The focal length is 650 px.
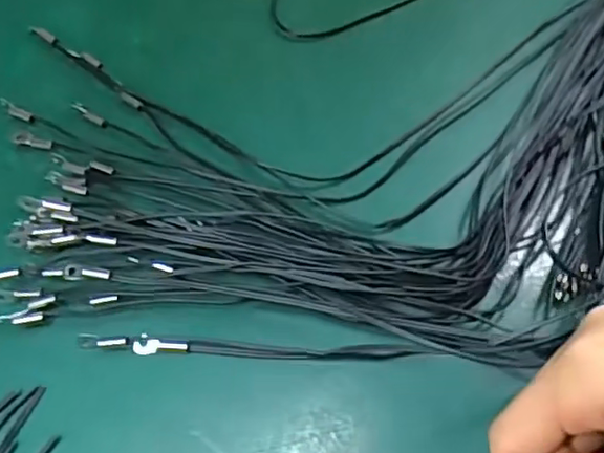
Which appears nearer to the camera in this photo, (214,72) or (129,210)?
(129,210)

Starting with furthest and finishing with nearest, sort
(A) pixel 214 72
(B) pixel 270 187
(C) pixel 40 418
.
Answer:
1. (A) pixel 214 72
2. (B) pixel 270 187
3. (C) pixel 40 418

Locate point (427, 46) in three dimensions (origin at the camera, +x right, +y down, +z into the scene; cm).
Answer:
(6.8, -9.7, 34.3)

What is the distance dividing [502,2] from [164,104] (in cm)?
19.0

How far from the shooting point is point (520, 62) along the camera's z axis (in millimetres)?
324

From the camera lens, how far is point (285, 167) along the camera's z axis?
1.044 ft

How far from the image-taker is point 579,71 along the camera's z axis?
0.309m

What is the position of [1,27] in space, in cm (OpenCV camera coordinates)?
(-16.8, -11.1, 36.8)

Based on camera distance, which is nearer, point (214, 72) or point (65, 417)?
point (65, 417)

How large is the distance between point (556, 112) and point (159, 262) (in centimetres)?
19.9

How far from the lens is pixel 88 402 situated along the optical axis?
0.282m

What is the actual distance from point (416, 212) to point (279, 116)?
3.45 inches

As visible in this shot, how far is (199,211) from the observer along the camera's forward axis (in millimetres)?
307

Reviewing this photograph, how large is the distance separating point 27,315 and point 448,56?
24.0cm

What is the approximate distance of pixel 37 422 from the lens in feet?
0.919

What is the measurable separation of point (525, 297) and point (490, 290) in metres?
0.015

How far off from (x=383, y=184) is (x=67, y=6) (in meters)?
0.210

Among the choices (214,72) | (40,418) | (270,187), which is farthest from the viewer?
(214,72)

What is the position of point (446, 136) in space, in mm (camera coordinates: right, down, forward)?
(72, -44, 316)

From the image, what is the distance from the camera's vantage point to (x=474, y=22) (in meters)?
0.343

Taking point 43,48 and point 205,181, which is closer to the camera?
point 205,181

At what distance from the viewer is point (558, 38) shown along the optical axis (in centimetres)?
32.4

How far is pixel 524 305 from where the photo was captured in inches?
10.64
